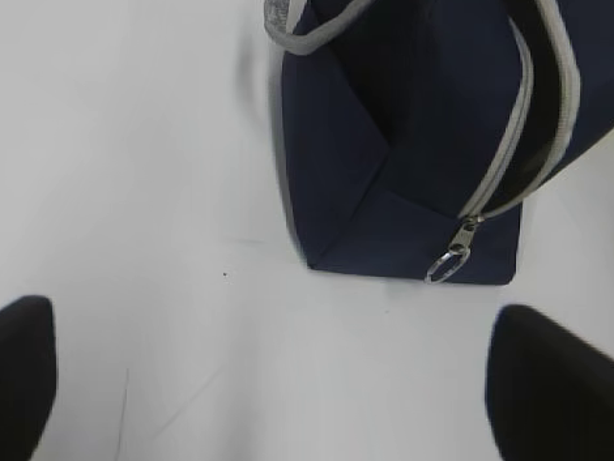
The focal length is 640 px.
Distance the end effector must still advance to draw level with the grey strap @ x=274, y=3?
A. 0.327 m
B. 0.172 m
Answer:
A
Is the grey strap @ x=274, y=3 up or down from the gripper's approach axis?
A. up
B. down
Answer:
A
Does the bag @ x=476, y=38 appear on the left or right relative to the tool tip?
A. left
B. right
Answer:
B
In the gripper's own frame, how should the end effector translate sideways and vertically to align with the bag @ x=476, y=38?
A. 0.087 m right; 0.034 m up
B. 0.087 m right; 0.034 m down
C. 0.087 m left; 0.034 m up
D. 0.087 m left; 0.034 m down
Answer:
A
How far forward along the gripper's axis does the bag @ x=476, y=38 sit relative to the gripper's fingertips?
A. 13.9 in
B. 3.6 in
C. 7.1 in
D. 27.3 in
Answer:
C
